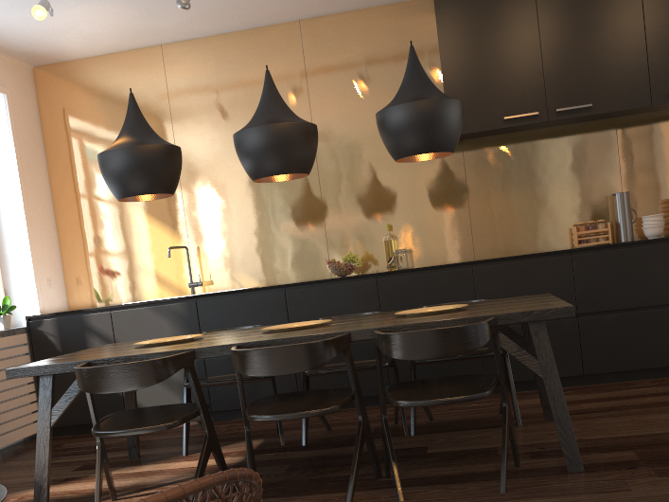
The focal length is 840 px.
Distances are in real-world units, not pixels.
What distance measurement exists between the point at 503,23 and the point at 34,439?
4.33 meters

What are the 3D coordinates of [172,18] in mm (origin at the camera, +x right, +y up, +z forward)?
(-1112, 1585, 5967)

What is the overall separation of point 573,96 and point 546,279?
1.22 meters

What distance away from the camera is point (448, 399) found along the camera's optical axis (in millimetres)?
3200

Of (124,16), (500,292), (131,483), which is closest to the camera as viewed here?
(131,483)

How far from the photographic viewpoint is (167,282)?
21.4ft

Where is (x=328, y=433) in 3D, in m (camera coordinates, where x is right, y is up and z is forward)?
(-0.03, -1.06, 4.81)

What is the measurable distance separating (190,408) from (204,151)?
10.4ft

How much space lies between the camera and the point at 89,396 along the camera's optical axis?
3633 mm

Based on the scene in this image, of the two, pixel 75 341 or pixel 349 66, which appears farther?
pixel 349 66

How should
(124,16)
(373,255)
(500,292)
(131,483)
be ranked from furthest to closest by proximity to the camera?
(373,255) > (124,16) > (500,292) > (131,483)

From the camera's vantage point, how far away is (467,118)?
5.69m

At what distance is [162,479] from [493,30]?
3561mm

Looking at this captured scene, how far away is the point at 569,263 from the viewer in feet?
17.6

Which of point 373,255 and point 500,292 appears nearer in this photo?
point 500,292

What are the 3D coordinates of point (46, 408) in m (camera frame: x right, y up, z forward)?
(-1.31, -0.72, 3.77)

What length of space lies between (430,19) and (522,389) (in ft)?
8.94

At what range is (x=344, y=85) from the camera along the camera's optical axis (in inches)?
248

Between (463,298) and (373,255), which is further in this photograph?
(373,255)

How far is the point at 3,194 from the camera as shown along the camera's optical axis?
6230 mm

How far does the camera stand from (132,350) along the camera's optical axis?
3932 mm

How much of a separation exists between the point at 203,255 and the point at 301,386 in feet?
4.75

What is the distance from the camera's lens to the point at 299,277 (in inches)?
250
